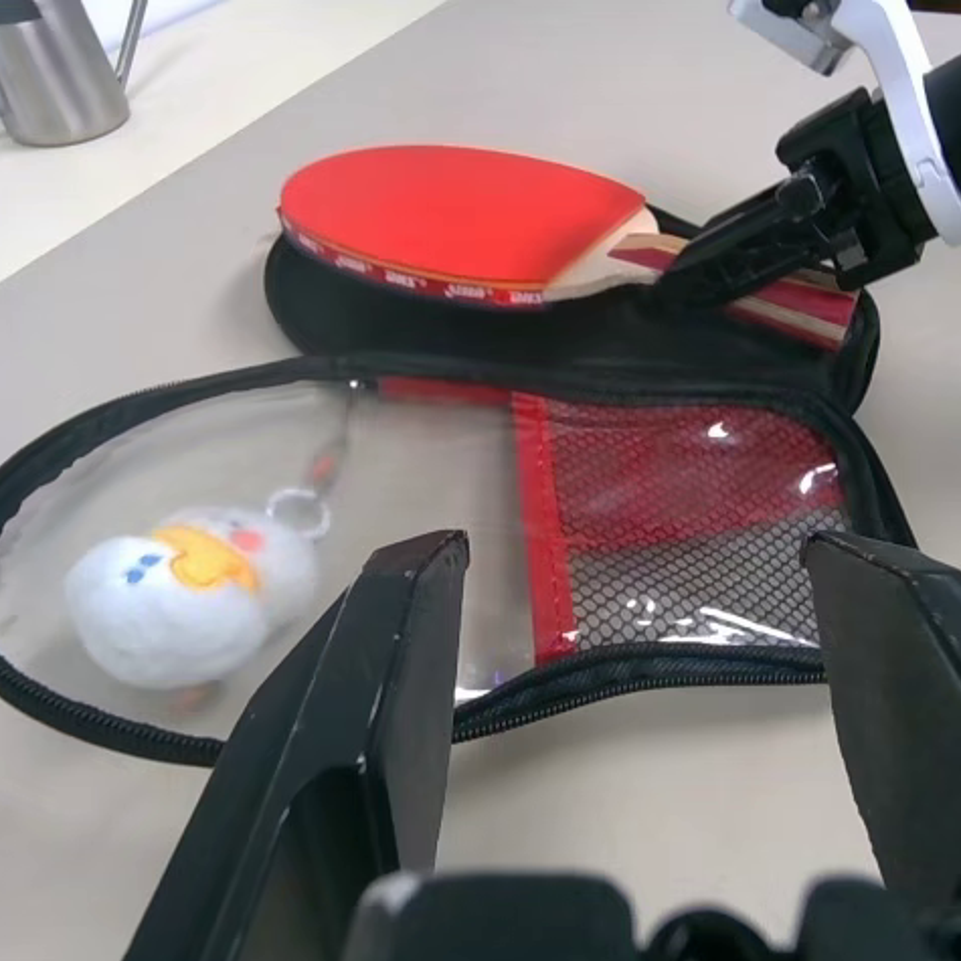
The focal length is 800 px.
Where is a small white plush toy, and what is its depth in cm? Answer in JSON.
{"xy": [175, 605], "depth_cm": 18.8}
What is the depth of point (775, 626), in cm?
23.1
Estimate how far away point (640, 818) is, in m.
0.20
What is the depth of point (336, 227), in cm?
32.1
